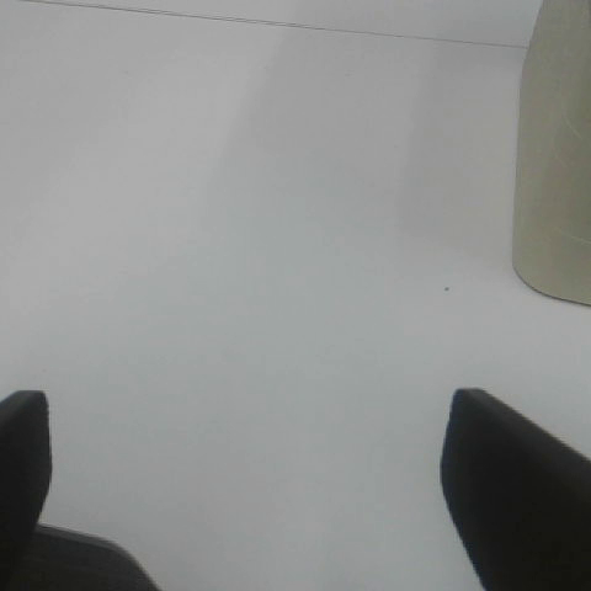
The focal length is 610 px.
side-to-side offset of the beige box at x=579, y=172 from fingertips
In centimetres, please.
right: 20.2 centimetres
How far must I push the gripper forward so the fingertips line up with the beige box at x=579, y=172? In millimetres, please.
260 millimetres
